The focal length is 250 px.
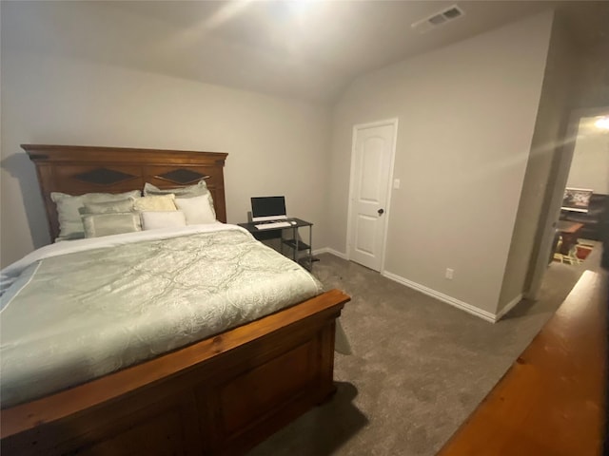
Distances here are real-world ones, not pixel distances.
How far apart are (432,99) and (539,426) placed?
2876mm

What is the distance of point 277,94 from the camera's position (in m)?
3.32

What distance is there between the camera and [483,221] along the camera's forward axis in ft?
7.68

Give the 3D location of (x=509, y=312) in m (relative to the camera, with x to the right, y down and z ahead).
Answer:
(2.07, 0.85, 2.51)

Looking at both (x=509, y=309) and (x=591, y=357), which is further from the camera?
(x=509, y=309)

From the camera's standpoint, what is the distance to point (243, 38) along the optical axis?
2.43 metres

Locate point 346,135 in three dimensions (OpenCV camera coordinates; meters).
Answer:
(0.62, -1.36, 3.63)

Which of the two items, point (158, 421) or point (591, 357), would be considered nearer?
point (591, 357)

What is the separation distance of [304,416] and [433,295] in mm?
1984

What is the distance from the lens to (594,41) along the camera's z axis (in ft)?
7.16

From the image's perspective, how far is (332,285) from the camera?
305 centimetres

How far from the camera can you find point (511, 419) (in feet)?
1.43

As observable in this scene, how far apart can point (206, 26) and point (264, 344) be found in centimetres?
266

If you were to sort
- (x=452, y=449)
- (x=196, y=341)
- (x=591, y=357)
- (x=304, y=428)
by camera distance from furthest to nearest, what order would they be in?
(x=304, y=428) → (x=196, y=341) → (x=591, y=357) → (x=452, y=449)

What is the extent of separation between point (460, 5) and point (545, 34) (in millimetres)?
686

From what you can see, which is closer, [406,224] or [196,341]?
[196,341]

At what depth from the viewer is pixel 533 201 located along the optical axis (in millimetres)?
2346

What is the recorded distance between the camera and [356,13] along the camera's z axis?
6.57 ft

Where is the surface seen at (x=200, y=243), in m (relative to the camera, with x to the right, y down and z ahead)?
(-0.82, 0.12, 1.96)

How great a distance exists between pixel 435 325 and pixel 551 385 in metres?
2.03

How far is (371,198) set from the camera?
339cm

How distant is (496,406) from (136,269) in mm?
1707

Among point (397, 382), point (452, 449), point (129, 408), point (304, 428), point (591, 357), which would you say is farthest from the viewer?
point (397, 382)
